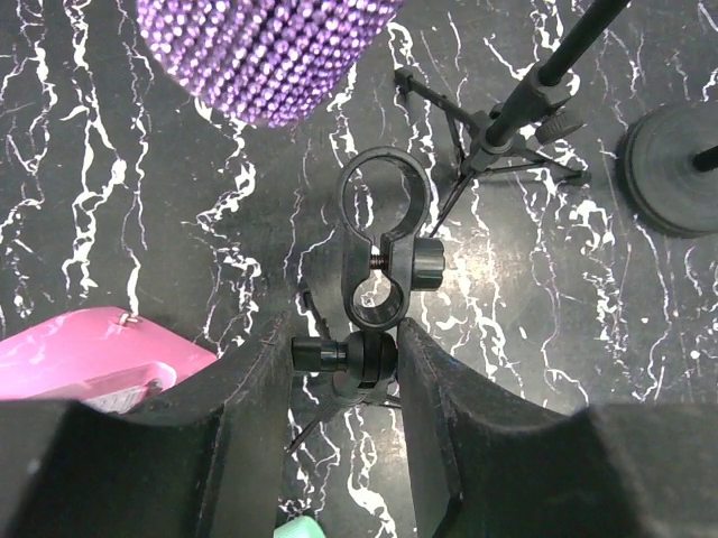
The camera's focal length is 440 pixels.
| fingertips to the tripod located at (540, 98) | 15.0 cm |
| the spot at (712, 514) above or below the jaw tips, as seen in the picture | below |
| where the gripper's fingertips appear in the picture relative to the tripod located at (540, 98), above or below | below |
